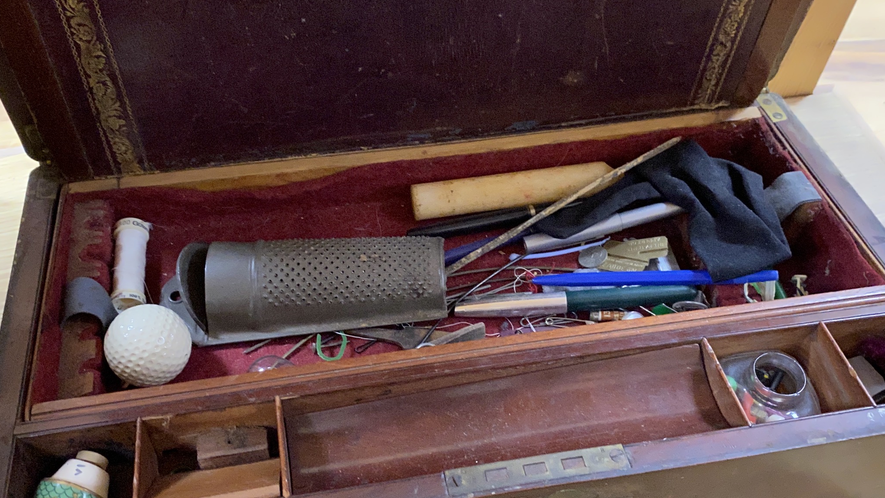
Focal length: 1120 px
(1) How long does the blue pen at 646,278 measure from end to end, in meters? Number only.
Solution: 0.128
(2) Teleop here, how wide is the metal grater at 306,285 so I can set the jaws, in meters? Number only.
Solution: 0.047
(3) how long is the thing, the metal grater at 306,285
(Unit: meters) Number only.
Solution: 0.144
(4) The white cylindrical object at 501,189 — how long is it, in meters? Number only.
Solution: 0.112
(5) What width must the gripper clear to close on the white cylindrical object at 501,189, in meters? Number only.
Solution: 0.019
